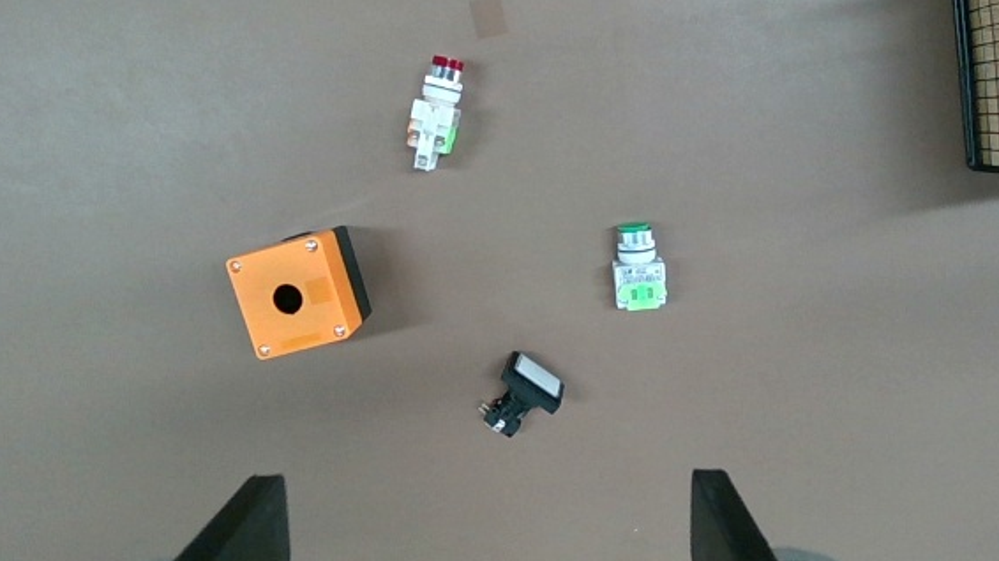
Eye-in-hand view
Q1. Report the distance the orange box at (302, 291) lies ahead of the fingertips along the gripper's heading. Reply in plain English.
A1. Ignoring sideways offset, the orange box at (302, 291) is ahead of the fingertips along the gripper's pointing direction by 31.0 centimetres.

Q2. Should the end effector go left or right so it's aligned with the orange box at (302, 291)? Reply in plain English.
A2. The side of the gripper that the orange box at (302, 291) is on is the left.

